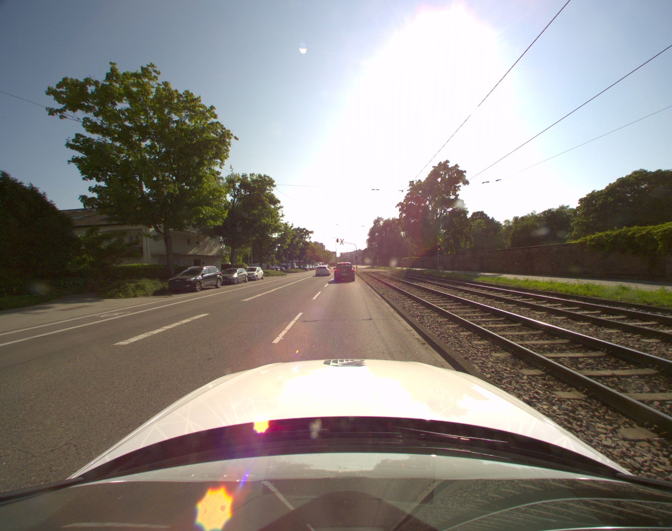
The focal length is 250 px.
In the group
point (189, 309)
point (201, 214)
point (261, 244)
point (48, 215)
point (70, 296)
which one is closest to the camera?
point (189, 309)

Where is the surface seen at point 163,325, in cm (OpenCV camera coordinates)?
(-454, 155, 646)

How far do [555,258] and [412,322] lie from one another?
1688 centimetres

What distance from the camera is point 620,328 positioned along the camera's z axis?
5326 millimetres

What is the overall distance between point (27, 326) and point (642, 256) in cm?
2466

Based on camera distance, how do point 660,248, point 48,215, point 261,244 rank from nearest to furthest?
point 660,248 → point 48,215 → point 261,244

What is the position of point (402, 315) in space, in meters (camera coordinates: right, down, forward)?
(1.73, 1.43, 7.02)

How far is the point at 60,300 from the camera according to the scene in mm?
13037

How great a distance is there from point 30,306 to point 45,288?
10.6ft

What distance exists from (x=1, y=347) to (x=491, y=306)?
41.0 ft

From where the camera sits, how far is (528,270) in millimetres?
19368

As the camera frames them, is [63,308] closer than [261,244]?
Yes

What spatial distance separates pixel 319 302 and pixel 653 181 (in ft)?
246

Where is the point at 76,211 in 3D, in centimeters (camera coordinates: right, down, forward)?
(-3702, -729, 3519)

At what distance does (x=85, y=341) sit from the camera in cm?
520

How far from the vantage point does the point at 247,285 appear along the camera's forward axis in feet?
70.3

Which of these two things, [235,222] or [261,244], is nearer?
[235,222]

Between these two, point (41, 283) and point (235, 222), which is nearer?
point (41, 283)

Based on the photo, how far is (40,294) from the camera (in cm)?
1332

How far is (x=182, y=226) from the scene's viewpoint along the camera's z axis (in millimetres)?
19387

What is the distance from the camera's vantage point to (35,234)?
12.6 meters

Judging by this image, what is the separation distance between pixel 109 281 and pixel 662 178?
8122 cm

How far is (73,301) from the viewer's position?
12.9 meters
